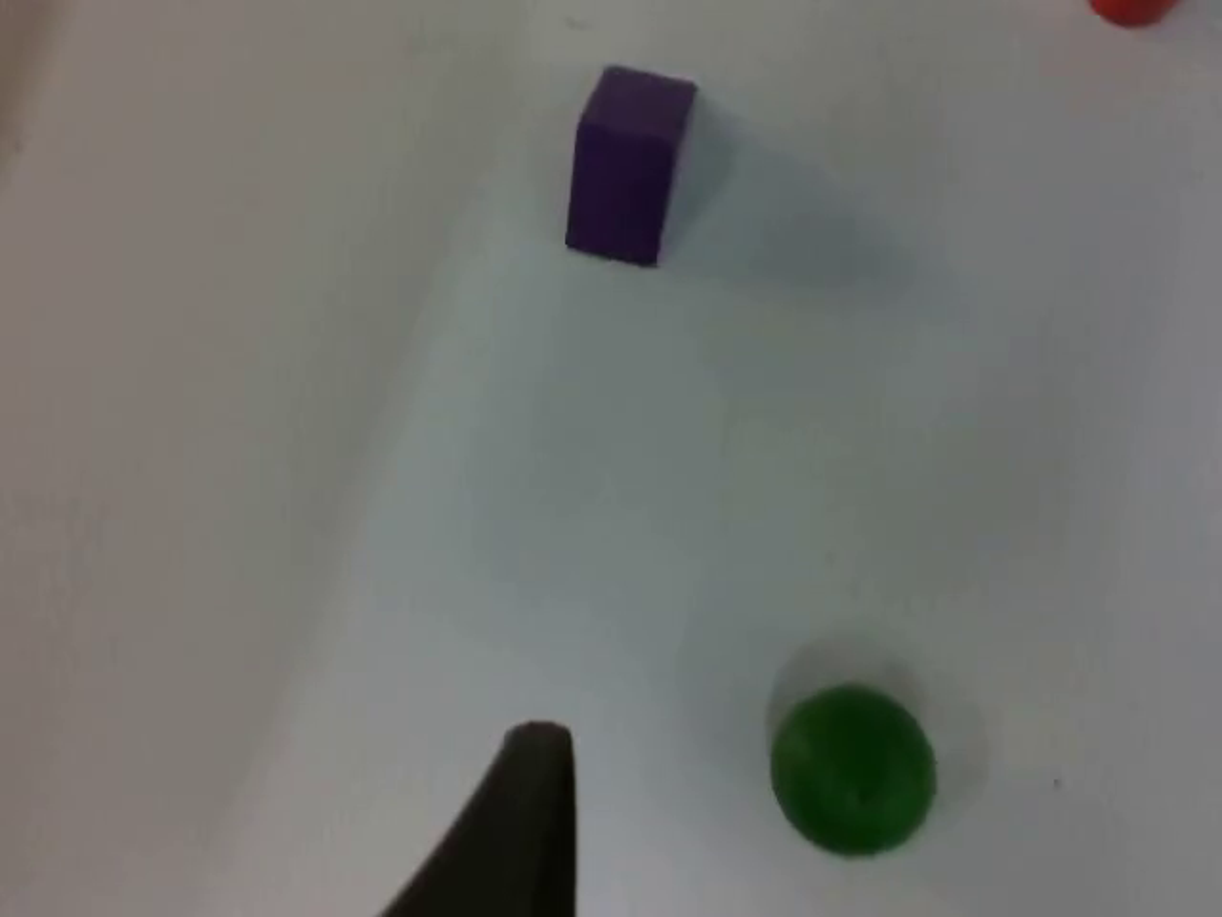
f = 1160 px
In this photo, which way should my eyes move to go from the purple block at (634,123) to the green ball, right or left?
Answer:
right
Always grabbing the leftmost remaining item in view, which of the green ball or the purple block at (634,123) gets picked second?
Answer:
the green ball
